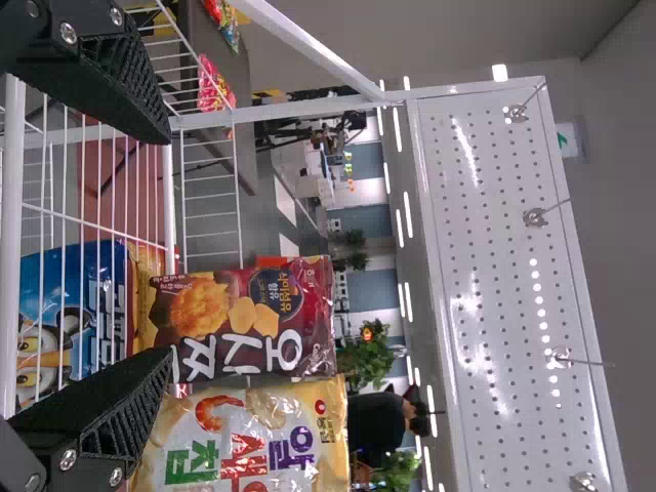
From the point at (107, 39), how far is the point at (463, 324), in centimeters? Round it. 48
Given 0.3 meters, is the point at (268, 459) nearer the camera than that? no
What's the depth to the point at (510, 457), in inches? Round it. 18
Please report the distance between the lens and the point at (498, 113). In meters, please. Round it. 0.54
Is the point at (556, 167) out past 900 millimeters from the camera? no
